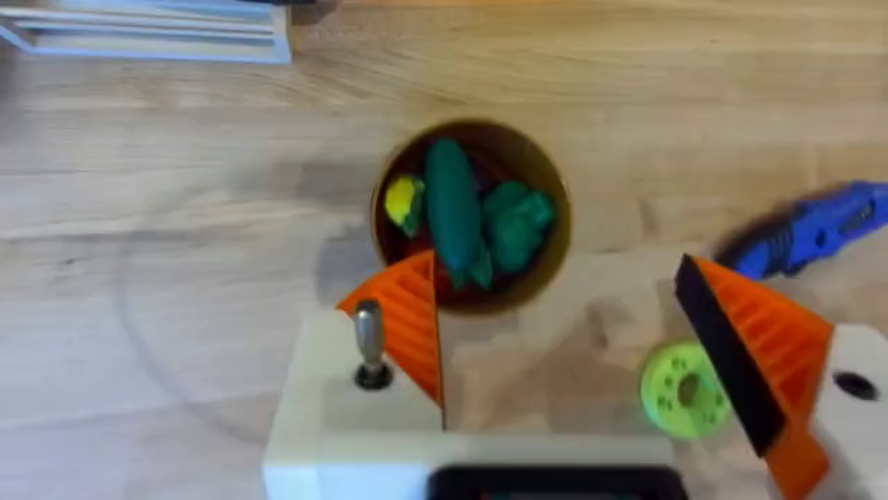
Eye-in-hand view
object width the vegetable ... 36 millimeters
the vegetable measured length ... 101 millimeters
